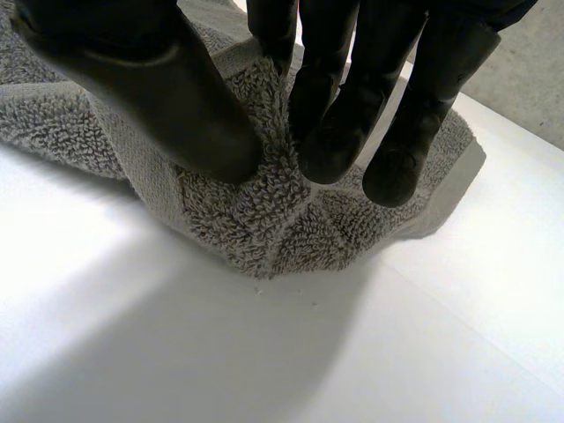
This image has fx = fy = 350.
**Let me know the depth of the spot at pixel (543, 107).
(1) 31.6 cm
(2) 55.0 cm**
2

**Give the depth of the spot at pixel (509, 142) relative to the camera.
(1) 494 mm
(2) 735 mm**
1

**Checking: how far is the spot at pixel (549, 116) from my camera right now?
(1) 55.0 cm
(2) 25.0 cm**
1

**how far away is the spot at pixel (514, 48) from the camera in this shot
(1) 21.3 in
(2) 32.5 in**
1

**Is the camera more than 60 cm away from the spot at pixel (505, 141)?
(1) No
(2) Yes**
1

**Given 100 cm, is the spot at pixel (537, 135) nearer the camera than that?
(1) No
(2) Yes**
2

